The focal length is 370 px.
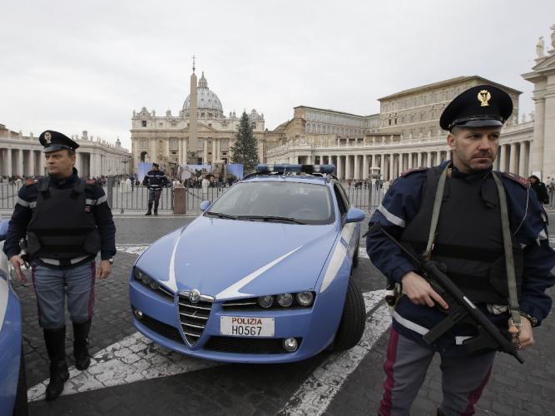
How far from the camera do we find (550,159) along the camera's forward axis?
1206 inches

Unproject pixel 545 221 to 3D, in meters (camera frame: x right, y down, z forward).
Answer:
(1.27, 0.06, 1.76)

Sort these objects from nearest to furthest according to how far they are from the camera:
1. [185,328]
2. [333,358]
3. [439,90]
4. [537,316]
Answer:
[537,316], [185,328], [333,358], [439,90]

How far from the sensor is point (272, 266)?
9.36 feet

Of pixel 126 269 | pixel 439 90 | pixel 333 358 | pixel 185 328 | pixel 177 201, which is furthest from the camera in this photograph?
pixel 439 90

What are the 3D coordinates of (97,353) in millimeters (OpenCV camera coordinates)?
(-1615, 1305, 3329)

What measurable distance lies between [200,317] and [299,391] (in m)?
0.93

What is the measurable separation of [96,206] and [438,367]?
3.21 m

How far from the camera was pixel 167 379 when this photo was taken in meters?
2.88

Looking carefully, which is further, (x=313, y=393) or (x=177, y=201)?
(x=177, y=201)

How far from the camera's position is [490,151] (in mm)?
1744

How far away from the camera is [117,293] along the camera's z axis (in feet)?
16.2

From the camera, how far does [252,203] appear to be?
4.47 meters

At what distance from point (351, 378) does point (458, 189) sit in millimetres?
1856

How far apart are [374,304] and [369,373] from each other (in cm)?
176

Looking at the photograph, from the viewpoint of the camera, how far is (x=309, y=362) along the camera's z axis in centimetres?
320

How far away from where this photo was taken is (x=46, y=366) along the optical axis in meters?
3.09

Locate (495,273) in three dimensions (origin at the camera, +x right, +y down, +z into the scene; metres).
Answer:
(1.03, 0.31, 1.76)

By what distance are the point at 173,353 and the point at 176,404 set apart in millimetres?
779

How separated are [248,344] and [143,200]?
1715cm

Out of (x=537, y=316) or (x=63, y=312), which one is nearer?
(x=537, y=316)

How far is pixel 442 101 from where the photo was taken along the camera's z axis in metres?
74.7

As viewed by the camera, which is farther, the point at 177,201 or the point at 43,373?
the point at 177,201
